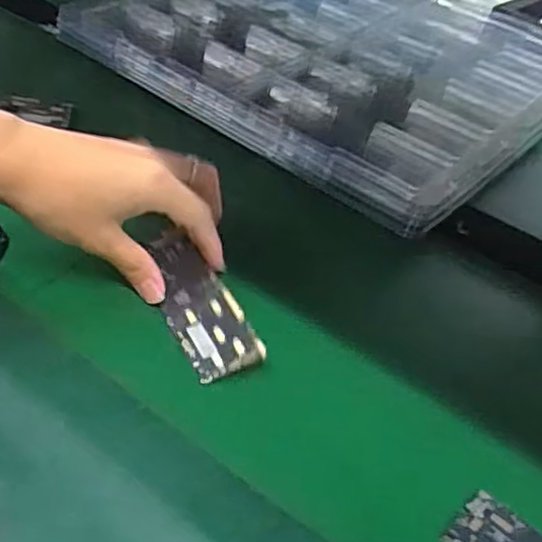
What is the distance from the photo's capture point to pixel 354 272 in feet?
1.802

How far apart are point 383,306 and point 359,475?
0.205m

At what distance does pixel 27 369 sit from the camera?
1.123 feet

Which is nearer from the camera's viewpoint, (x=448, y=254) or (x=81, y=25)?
(x=448, y=254)

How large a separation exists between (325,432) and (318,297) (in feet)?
0.640

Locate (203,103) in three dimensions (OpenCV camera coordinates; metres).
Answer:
(-0.062, -0.144, 0.578)

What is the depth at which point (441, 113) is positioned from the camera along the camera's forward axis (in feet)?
2.087

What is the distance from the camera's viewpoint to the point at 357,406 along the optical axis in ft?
1.286

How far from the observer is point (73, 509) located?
28.9 centimetres

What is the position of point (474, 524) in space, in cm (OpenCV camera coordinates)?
(10.3, 13.3, 35.3)

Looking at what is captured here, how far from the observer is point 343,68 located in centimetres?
66.7

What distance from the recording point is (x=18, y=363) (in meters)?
0.344

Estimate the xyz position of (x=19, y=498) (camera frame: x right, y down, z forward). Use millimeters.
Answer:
(-120, 110, 288)

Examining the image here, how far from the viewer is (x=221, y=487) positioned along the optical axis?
31.9cm

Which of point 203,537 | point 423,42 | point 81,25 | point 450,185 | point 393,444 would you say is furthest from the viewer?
point 423,42

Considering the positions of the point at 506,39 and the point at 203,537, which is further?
the point at 506,39

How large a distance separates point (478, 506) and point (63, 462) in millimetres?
221

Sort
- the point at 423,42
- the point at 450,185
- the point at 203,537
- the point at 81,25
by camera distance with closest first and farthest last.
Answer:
the point at 203,537, the point at 450,185, the point at 81,25, the point at 423,42

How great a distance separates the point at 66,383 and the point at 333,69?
1.484 ft

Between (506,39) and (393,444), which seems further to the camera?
(506,39)

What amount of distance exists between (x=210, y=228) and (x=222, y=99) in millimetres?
191

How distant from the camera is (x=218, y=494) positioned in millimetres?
315

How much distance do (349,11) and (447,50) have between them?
120 millimetres
